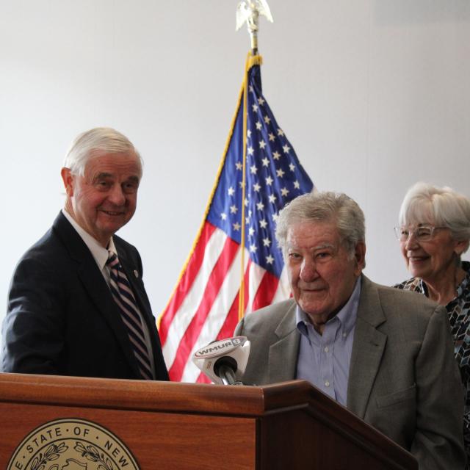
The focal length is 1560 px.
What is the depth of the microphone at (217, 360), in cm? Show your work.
Edges: (191, 359), (248, 359)
True size parallel to the image plane ≈ 9.0 cm
Size in the image = 248 − 191 = 57 px
Depth = focal length × true size / size in the image = 1560 × 9.0 / 57 = 246.3 cm
